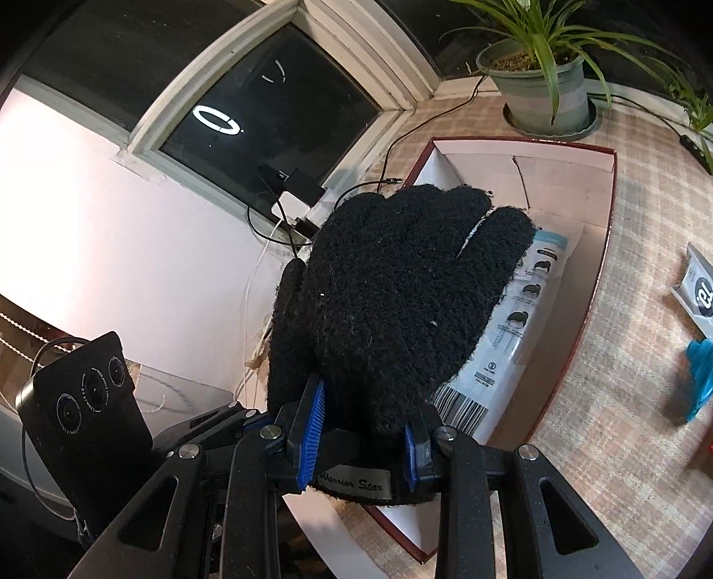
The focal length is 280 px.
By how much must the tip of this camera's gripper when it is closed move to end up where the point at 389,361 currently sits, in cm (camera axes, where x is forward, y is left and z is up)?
(-4.3, -0.9, 2.0)

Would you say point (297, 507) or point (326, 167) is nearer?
point (297, 507)

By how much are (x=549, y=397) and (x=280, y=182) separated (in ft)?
1.490

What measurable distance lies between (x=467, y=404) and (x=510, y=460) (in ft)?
0.297

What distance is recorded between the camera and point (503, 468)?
6.4cm

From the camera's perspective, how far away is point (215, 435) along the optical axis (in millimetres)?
126

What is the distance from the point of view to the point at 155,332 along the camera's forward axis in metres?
0.366

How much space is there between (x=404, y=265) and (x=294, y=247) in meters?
0.393

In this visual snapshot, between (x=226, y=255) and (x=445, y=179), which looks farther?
(x=226, y=255)

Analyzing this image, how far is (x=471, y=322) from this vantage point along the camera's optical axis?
0.081m

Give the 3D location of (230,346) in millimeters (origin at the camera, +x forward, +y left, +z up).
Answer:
(459, 230, -68)

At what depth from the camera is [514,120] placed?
10.79 inches

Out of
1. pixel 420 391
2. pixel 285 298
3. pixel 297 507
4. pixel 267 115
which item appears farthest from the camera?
pixel 267 115

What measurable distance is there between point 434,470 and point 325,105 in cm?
58.5

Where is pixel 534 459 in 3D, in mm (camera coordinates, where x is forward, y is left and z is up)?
(59, -52, -44)

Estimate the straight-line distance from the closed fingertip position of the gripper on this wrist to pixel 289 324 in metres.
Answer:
0.045

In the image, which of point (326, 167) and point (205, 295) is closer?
point (205, 295)

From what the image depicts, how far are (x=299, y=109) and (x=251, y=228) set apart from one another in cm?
25.3

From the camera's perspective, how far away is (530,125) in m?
0.247

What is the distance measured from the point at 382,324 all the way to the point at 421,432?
3.8 centimetres

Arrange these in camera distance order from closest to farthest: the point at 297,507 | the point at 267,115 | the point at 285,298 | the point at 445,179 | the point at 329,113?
1. the point at 285,298
2. the point at 445,179
3. the point at 297,507
4. the point at 267,115
5. the point at 329,113

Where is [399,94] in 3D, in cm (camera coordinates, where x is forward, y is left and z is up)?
(44.4, -8.9, 45.1)

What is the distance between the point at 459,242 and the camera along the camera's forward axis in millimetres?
84

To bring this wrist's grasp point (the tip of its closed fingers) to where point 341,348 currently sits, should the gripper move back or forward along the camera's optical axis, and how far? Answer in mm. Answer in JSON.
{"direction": "back", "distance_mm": 30}

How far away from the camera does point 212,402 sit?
480 mm

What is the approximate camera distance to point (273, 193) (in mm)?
422

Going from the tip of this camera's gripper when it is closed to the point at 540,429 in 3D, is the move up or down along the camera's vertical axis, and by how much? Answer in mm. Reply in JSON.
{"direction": "down", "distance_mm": 62}
